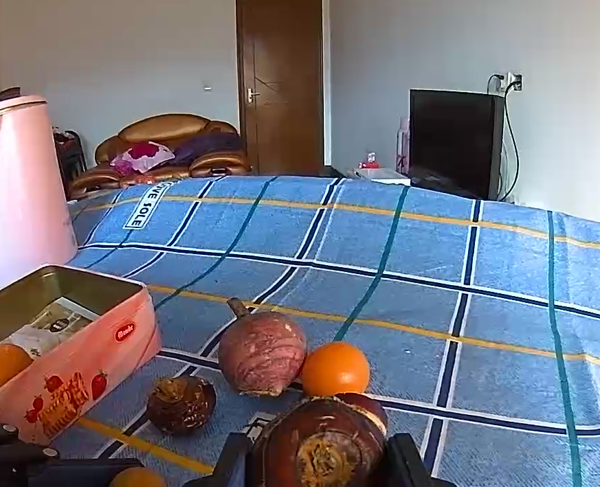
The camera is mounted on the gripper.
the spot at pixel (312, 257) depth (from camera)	40 centimetres.
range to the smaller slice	Not in frame.
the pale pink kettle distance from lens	40 centimetres.
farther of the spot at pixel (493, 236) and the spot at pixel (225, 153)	The spot at pixel (225, 153).
